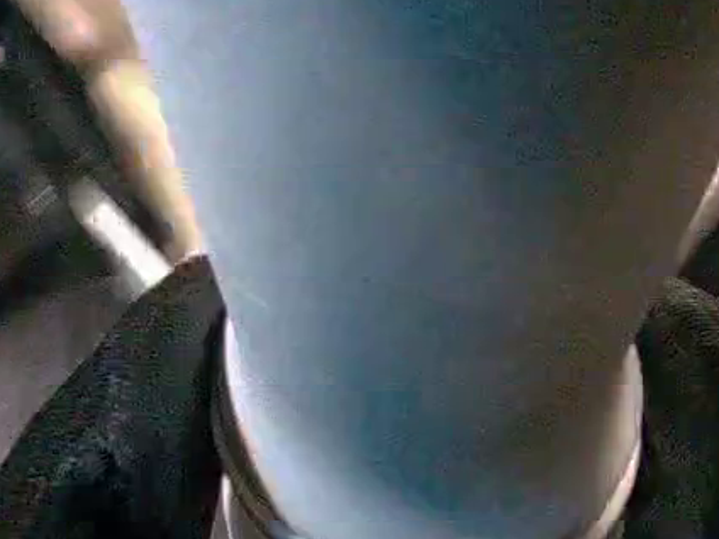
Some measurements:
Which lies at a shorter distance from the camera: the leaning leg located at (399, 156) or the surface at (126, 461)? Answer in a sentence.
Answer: Between the leaning leg located at (399, 156) and the surface at (126, 461), the one more in the foreground is the leaning leg located at (399, 156).
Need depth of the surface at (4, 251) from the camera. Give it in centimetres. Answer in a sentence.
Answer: The surface at (4, 251) lies at roughly 18.6 cm from the camera.
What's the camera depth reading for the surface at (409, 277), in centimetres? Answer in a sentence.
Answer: The camera sees the surface at (409, 277) at a depth of 5.1 cm.
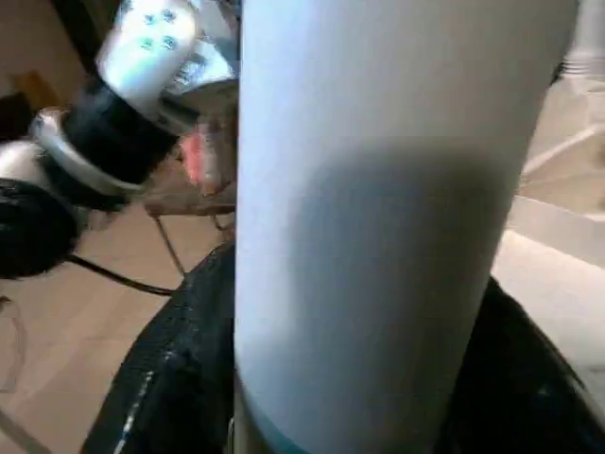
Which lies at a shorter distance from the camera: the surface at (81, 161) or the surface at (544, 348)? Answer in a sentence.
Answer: Between the surface at (81, 161) and the surface at (544, 348), the one more in the foreground is the surface at (544, 348).
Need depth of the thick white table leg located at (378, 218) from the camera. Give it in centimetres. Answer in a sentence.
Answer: The thick white table leg located at (378, 218) lies at roughly 4.8 cm from the camera.
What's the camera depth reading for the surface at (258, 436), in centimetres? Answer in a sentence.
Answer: The camera sees the surface at (258, 436) at a depth of 6.8 cm.
